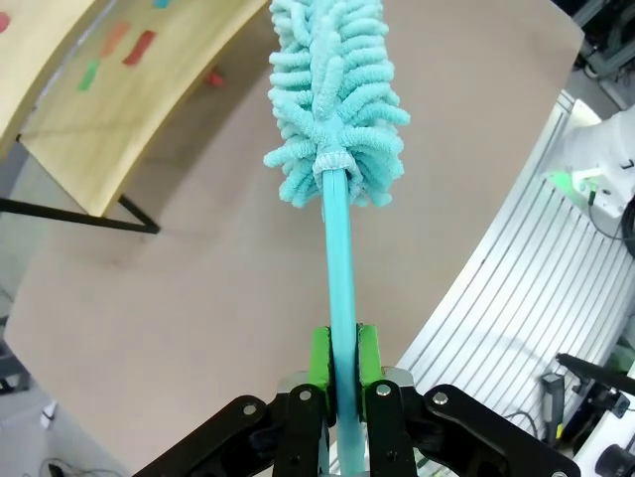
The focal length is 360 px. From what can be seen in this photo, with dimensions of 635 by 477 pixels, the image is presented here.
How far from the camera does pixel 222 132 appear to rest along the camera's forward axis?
503mm

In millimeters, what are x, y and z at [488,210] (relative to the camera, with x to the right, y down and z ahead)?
(249, -52, 499)

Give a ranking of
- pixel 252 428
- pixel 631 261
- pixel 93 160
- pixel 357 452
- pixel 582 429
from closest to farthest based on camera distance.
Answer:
pixel 252 428 < pixel 357 452 < pixel 93 160 < pixel 582 429 < pixel 631 261

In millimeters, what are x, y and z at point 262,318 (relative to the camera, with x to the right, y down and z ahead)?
(-83, 103, 495)

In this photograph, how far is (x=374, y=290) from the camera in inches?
19.51

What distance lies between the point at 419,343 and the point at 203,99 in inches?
22.00

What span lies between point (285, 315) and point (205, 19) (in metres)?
0.40

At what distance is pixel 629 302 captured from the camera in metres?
0.63

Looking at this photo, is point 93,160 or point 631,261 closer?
point 93,160

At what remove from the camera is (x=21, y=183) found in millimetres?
1283

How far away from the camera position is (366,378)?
11.2 cm

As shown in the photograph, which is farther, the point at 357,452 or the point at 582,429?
the point at 582,429

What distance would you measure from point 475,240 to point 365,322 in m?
0.20

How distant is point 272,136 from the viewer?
502 mm

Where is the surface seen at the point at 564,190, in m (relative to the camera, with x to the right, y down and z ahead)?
(0.512, -0.115, 0.638)

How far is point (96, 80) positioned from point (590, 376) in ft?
2.64

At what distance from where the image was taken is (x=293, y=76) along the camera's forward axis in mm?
132

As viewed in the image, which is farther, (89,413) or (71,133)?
(89,413)

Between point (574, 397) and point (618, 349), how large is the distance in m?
0.17

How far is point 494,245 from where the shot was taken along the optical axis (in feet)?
2.11

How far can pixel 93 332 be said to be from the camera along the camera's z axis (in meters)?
0.49

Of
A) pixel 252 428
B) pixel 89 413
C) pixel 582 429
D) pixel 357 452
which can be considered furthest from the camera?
pixel 582 429

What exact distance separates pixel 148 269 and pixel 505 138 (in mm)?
586
